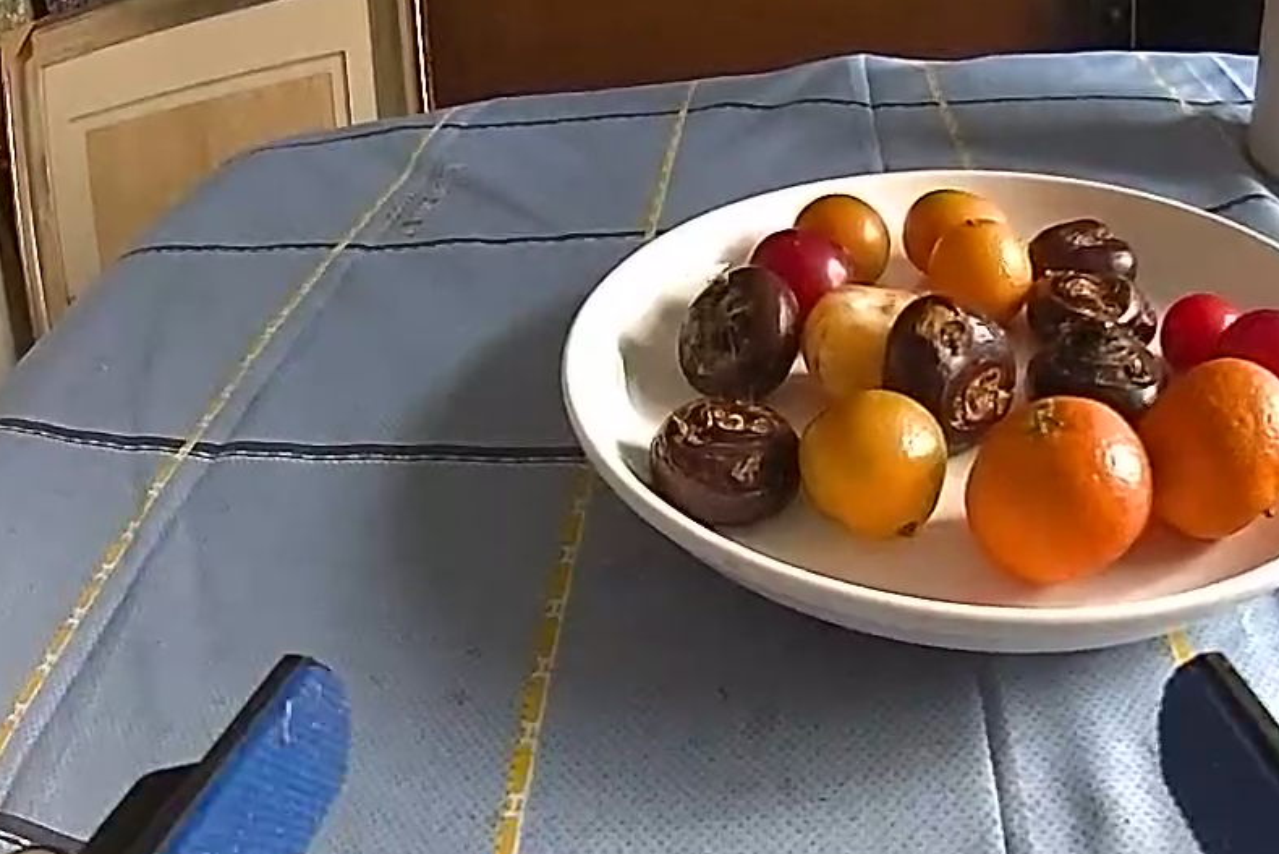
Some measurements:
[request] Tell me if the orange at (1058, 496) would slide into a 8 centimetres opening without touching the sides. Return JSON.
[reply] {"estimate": true}
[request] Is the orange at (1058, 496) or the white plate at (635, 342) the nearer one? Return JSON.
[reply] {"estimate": "orange"}
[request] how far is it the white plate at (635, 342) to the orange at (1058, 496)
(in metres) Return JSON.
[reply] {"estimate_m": 0.15}
